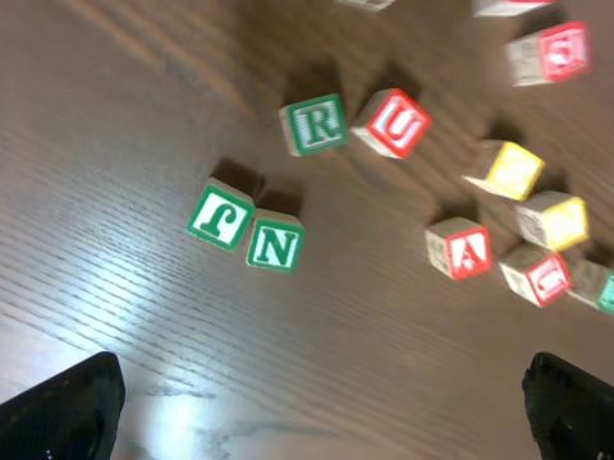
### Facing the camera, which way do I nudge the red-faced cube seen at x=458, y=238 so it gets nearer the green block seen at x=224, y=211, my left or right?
right

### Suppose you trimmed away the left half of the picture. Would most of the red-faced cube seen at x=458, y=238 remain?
yes

